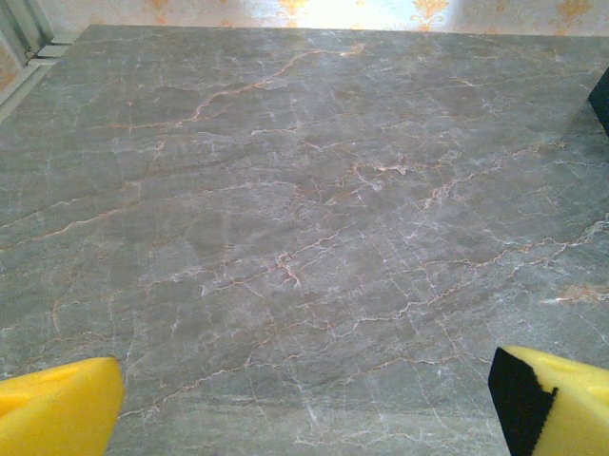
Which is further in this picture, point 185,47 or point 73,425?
point 185,47

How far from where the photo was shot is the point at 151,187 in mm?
242

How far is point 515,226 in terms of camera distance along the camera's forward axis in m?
0.222

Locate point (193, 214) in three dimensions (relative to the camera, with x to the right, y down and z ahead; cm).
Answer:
(-6.5, -0.9, 22.7)

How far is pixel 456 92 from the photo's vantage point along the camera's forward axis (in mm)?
316

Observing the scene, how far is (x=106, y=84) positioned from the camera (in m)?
0.323

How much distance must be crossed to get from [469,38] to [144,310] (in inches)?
15.64

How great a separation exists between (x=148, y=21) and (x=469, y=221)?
1.285ft

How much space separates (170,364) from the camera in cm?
17.0

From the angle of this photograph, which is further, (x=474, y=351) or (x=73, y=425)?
(x=474, y=351)

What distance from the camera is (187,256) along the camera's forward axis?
207 millimetres

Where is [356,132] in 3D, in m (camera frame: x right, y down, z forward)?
(0.042, -0.072, 0.279)

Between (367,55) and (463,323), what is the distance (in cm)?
27.5

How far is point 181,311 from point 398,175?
6.30 inches

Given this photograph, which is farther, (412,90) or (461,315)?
(412,90)

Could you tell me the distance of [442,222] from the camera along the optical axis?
0.223 meters

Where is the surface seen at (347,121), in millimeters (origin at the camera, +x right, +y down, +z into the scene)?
(37, -83, 289)

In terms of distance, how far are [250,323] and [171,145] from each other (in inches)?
6.02

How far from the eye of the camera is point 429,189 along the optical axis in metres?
0.241

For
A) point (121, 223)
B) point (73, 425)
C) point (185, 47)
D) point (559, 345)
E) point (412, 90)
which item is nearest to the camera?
point (73, 425)

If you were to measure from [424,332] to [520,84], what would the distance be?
0.871 feet

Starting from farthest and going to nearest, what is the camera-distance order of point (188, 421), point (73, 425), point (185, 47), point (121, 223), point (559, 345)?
1. point (185, 47)
2. point (121, 223)
3. point (559, 345)
4. point (188, 421)
5. point (73, 425)

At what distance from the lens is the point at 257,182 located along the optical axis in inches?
9.64
